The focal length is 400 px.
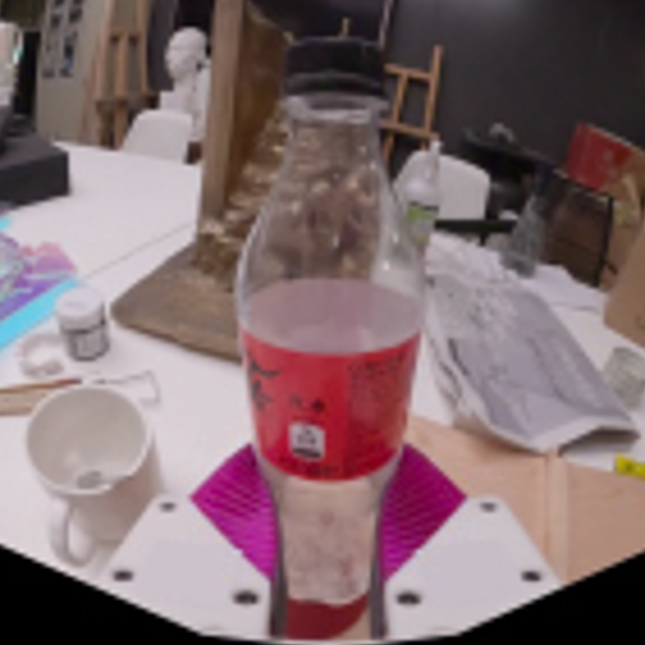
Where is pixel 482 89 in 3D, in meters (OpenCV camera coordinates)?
(0.890, -1.276, 1.810)

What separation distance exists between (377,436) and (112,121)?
9.468ft

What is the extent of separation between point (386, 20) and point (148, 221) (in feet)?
6.214

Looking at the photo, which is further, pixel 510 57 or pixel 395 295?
pixel 510 57

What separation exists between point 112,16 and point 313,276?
2.860 m

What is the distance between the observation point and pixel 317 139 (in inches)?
3.22

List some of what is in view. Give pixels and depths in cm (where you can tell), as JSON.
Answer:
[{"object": "tall clear plastic bottle", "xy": [331, 290]}, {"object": "white table", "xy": [116, 235], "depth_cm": 61.6}, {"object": "small white ceramic cup", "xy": [93, 455], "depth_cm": 25.6}, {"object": "paper sheets", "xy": [537, 363], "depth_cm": 48.1}]

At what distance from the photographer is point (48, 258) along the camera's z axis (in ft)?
1.486

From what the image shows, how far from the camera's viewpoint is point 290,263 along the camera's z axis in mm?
85

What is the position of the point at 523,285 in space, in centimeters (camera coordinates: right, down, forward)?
(40.4, -6.7, 73.1)

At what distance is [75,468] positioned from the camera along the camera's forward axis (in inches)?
9.48

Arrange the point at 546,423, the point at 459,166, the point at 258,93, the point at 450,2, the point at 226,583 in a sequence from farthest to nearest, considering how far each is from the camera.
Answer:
1. the point at 450,2
2. the point at 459,166
3. the point at 258,93
4. the point at 546,423
5. the point at 226,583

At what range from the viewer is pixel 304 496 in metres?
0.113

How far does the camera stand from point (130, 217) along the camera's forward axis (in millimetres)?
686

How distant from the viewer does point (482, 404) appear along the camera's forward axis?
39.2 cm

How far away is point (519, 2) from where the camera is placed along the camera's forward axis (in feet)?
4.811

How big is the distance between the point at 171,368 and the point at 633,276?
30.37 inches

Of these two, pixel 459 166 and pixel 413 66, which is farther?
pixel 413 66
